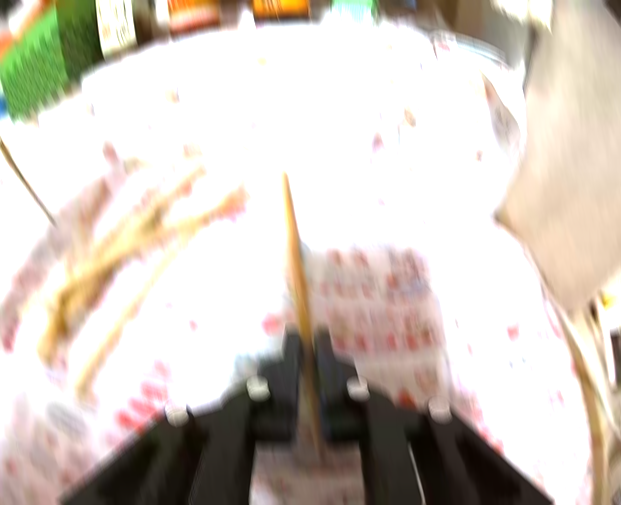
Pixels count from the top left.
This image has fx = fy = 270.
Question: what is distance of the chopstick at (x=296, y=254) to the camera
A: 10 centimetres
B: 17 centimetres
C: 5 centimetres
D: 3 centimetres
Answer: B

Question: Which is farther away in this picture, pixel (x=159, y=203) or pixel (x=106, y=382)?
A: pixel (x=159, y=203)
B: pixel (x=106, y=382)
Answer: A

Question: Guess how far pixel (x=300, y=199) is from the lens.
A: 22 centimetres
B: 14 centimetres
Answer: A

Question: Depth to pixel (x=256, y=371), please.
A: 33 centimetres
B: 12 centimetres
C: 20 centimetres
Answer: B

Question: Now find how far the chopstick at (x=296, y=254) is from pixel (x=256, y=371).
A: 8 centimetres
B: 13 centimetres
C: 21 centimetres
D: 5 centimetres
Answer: A

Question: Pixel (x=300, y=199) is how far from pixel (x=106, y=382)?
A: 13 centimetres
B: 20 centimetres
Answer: B

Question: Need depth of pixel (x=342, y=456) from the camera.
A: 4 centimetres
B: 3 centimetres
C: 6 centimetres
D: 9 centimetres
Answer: D

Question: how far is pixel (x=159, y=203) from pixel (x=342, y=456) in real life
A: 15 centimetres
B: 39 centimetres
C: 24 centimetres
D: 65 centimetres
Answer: C

